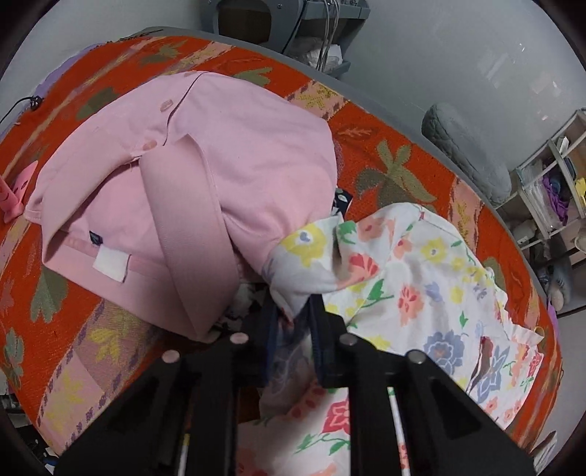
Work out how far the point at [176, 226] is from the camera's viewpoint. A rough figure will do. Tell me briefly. The depth is 4 inches.
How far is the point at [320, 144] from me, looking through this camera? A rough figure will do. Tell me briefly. Roughly 6 inches from the viewpoint.
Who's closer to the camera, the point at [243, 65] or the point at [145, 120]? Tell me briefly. The point at [145, 120] is nearer the lens.
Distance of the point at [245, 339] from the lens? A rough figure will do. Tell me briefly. 3 inches from the camera.
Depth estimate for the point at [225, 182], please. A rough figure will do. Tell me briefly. It's 5 inches away.
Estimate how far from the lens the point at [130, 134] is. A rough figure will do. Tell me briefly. 5 inches or so.
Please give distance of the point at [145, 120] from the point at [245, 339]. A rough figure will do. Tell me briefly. That's roughly 6 inches.
